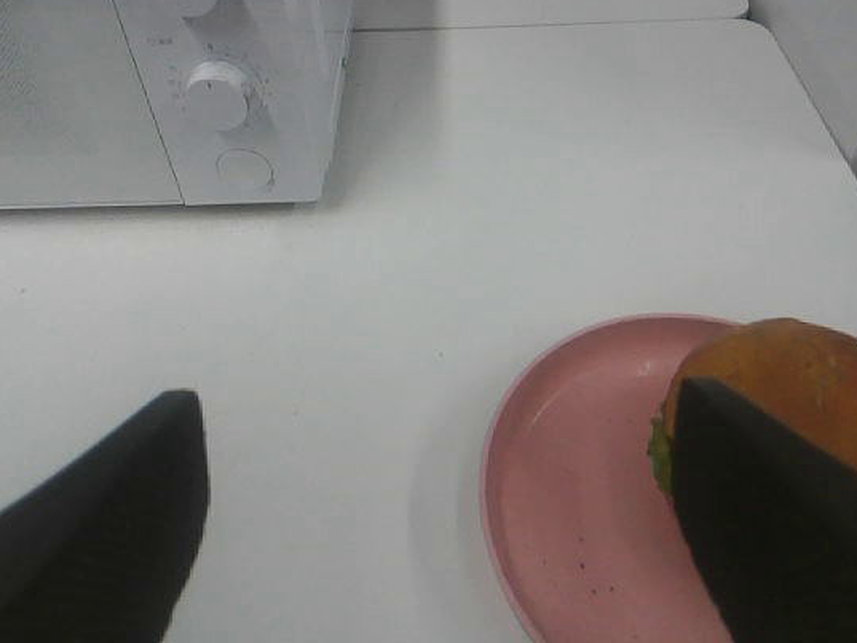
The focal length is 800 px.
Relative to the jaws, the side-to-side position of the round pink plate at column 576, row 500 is 2.9 in right.
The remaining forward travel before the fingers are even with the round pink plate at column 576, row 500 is 8.2 in.
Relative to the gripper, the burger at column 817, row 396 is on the right.
